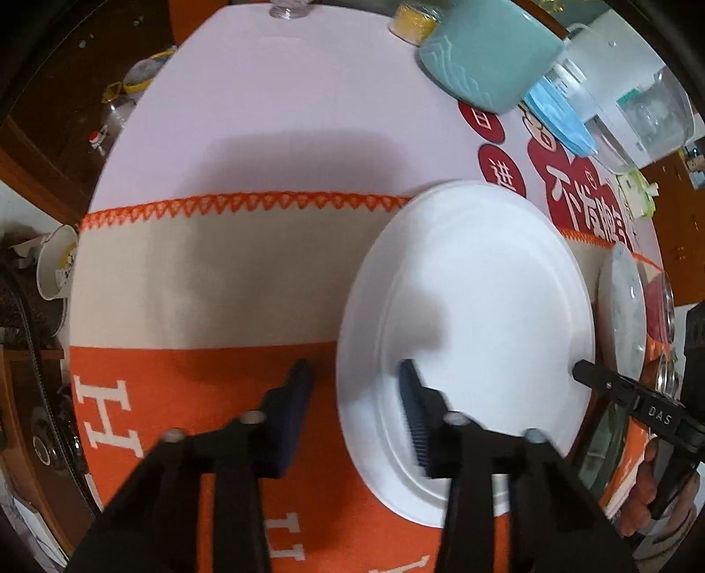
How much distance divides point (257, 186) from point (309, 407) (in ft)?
0.367

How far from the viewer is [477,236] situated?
154 mm

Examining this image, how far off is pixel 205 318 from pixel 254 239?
0.145ft

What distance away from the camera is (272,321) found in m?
0.119

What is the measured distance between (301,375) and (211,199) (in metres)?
0.097

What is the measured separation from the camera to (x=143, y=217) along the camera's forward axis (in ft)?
0.353

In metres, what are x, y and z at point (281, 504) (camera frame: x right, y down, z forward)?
(-0.035, 0.106, 0.106)

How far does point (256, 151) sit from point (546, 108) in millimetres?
321

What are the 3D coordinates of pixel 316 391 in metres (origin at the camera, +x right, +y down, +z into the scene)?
(-0.016, 0.043, 0.119)

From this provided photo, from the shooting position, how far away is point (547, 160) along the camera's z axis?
204 millimetres

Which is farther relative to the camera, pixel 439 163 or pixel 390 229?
pixel 439 163

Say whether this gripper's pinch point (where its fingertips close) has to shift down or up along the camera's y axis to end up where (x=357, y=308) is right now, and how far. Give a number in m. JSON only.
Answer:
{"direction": "up", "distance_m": 0.030}

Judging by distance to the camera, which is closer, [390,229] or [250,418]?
[250,418]

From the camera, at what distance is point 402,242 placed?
0.132 m

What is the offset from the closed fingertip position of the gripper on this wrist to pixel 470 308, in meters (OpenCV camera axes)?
(0.069, -0.029, 0.015)

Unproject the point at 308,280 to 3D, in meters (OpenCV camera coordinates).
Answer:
(-0.020, -0.009, 0.125)

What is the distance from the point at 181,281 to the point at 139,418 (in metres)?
0.074

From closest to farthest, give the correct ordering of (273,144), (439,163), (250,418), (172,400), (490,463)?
(490,463), (250,418), (172,400), (273,144), (439,163)

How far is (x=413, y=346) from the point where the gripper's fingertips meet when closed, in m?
0.034

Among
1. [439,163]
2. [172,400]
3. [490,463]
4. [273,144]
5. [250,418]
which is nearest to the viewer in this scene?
[490,463]

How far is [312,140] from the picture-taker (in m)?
0.137

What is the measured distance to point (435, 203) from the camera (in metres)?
0.138

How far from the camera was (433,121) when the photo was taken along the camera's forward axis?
6.46 inches

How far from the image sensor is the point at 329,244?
130mm

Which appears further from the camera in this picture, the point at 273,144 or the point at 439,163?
the point at 439,163

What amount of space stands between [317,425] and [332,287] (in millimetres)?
66

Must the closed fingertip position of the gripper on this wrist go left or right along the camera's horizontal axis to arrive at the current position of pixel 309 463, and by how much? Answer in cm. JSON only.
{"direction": "left", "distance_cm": 2.0}
